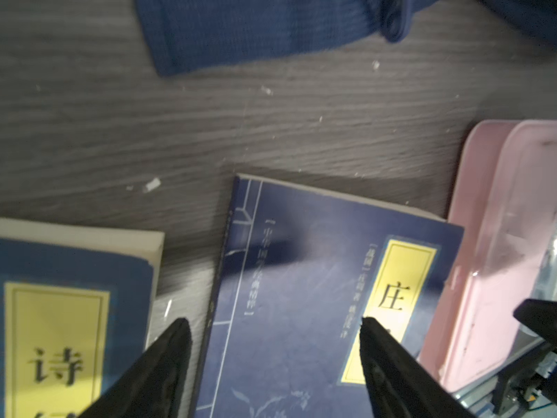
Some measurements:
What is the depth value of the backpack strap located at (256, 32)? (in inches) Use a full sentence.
The backpack strap located at (256, 32) lies at roughly 3 inches from the camera.
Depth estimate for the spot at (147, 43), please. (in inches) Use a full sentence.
In camera coordinates, the spot at (147, 43) has a depth of 3 inches.
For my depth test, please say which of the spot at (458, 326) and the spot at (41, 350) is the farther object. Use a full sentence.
Comparing how far the spot at (458, 326) and the spot at (41, 350) are from the camera, the farther is the spot at (458, 326).
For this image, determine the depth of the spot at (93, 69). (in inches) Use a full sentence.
The z-distance from the camera to the spot at (93, 69) is 3 inches.
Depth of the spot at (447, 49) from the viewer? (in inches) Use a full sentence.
The range from the camera to the spot at (447, 49) is 5 inches.
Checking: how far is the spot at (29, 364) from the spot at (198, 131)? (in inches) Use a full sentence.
The actual distance between the spot at (29, 364) and the spot at (198, 131) is close to 4 inches.
